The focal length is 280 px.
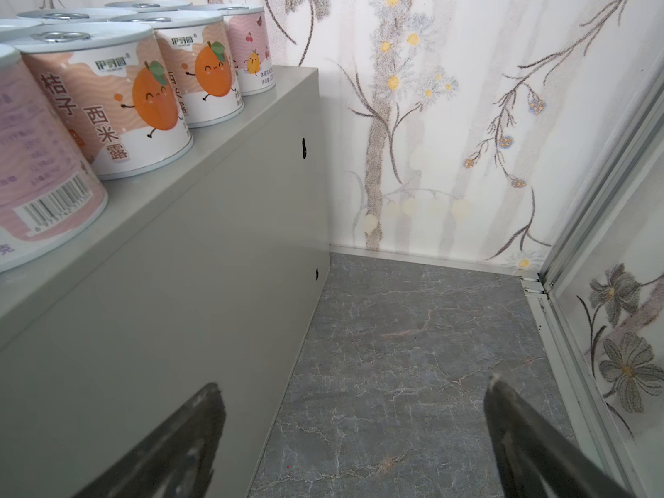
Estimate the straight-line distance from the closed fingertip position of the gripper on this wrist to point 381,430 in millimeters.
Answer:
347

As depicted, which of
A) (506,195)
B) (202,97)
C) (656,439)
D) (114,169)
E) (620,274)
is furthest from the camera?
(506,195)

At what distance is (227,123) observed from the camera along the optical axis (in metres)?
0.229

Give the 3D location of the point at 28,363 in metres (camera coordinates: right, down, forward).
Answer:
(-0.114, 0.040, 0.117)

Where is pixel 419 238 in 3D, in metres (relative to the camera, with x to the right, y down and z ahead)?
(0.198, -0.023, 0.614)

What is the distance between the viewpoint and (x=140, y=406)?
0.172m

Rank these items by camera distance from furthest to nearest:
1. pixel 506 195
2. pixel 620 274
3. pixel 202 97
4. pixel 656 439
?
pixel 506 195 → pixel 620 274 → pixel 656 439 → pixel 202 97

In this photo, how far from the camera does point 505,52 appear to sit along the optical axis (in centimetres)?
38.3

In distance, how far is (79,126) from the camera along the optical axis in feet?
0.496

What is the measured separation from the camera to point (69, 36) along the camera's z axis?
0.158 meters

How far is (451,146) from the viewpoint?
48.2 centimetres

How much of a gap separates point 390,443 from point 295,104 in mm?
411

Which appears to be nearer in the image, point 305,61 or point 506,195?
point 305,61

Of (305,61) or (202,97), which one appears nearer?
(202,97)

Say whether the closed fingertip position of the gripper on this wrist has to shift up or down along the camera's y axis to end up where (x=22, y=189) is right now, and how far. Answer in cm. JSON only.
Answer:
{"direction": "up", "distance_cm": 6.9}

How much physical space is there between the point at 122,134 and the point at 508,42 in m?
0.477

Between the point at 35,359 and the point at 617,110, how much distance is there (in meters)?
0.659

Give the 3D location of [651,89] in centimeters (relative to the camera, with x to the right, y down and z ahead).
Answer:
(44.9, -21.0, 35.1)

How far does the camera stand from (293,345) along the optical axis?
43.6 centimetres

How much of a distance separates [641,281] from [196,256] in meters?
0.573

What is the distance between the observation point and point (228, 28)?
243 millimetres

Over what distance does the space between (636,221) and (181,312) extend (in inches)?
23.61

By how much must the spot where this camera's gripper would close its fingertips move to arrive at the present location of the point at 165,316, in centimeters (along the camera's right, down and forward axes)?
(-10.6, -0.9, 8.3)

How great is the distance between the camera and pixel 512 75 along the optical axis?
39.8cm

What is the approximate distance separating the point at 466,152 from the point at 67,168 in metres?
0.518

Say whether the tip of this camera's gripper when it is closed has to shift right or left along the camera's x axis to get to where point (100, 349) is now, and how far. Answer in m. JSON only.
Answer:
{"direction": "left", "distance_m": 0.115}
